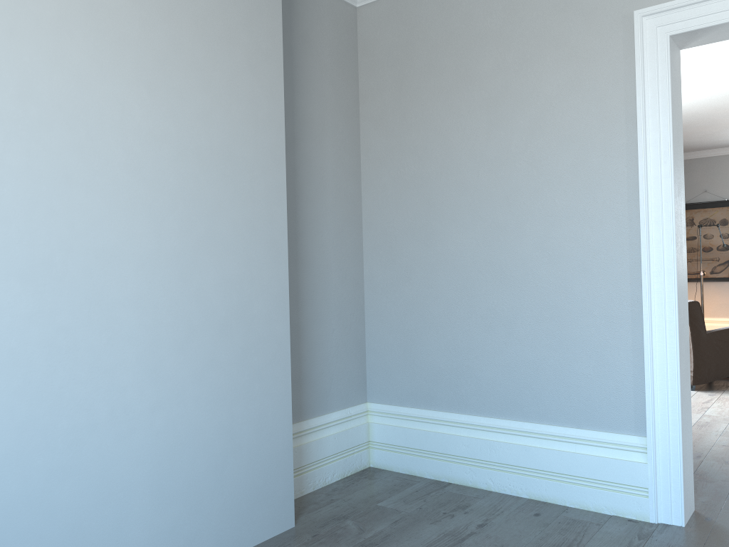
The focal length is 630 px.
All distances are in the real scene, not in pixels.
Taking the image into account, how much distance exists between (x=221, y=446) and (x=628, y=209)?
1992 millimetres

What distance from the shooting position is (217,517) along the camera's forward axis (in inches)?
95.4

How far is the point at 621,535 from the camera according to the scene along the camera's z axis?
2.57 meters

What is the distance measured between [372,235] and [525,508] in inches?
64.4

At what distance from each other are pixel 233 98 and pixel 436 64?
1.29 metres

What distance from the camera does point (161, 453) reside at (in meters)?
2.23

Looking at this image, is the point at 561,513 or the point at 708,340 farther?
the point at 708,340

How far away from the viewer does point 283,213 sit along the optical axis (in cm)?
276

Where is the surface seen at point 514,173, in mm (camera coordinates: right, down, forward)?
(737, -472, 3104)

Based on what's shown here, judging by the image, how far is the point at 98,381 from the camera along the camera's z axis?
2.05 metres

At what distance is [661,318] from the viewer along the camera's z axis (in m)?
2.69

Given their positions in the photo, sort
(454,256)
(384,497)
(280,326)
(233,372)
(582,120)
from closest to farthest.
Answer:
1. (233,372)
2. (280,326)
3. (582,120)
4. (384,497)
5. (454,256)

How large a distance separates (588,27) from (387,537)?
2.42 metres

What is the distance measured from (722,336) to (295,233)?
4297mm

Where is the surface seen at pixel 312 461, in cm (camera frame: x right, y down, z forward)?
(-26, 98, 321)

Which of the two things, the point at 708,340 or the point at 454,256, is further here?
the point at 708,340

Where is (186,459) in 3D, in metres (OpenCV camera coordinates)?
(-0.65, 0.70, 2.32)

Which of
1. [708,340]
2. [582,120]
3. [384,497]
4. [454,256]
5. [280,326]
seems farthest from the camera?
[708,340]

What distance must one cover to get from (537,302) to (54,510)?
2176 millimetres

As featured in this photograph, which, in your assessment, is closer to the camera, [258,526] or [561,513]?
[258,526]

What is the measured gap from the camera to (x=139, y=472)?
2.16m

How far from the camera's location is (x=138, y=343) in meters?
2.17

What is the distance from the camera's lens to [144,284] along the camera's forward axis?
2.20 meters
